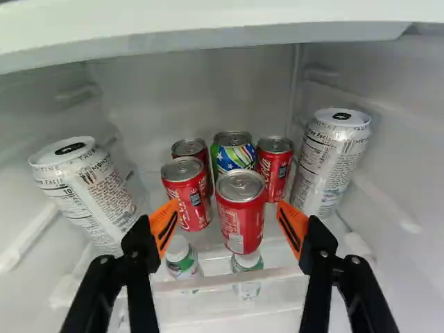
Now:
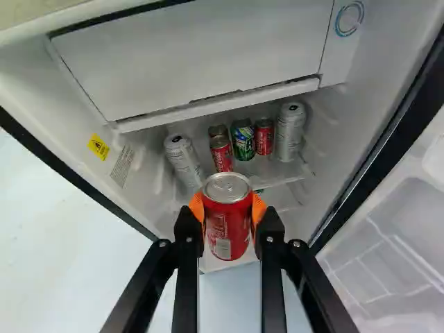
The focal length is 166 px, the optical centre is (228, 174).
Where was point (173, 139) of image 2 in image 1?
[59, 149]
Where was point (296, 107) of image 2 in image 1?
[349, 115]
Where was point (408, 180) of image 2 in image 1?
out of view
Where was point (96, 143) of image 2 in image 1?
out of view
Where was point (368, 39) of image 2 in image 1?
out of view
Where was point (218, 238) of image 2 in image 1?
moved
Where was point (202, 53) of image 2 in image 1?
out of view
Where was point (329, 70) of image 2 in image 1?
out of view
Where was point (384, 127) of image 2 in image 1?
out of view
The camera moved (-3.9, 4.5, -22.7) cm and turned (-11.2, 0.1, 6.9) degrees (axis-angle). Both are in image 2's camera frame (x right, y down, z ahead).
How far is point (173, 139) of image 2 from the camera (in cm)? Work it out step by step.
Same point in image 1: (59, 149)
Lens distortion: small
Without the rotation = (59, 149) rotated by (11.2, -0.1, -6.9) degrees = (48, 136)
Parallax in x = 48 - 173 = -125 px
Pixels from centre = 48 - 228 = -180 px
Depth = (focal length · move right - pixels from centre · move ahead) / parallax = (166 · (-3.9) - (-180) · (-22.7)) / (-125) = (-647.4 - 4086) / (-125) = -4733.4 / (-125) = 37.9 cm
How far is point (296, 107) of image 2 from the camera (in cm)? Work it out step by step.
Same point in image 1: (349, 115)
Lens distortion: small
Without the rotation = (349, 115) rotated by (11.2, -0.1, -6.9) degrees = (351, 59)
Parallax in x = 351 - 296 = 55 px
Pixels from centre = 351 - 228 = 123 px
Depth = (focal length · move right - pixels from centre · move ahead) / parallax = (166 · (-3.9) - 123 · (-22.7)) / 55 = (-647.4 - (-2792.1)) / 55 = 2144.7 / 55 = 39.0 cm
